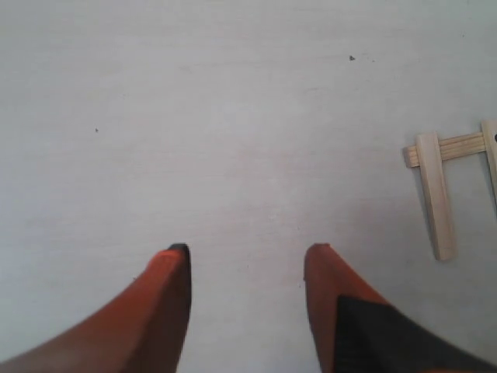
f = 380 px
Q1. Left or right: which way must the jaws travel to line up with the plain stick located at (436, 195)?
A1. right

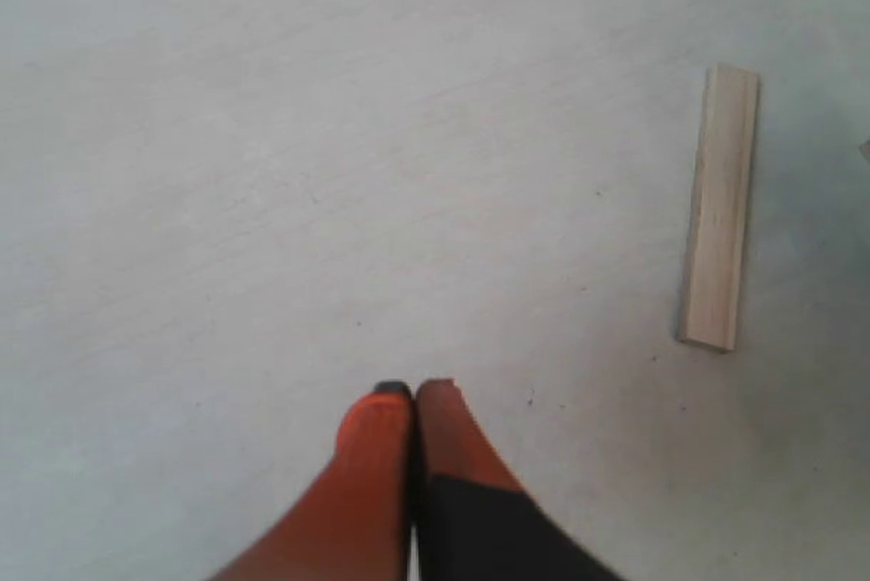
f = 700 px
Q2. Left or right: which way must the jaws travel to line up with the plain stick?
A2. right

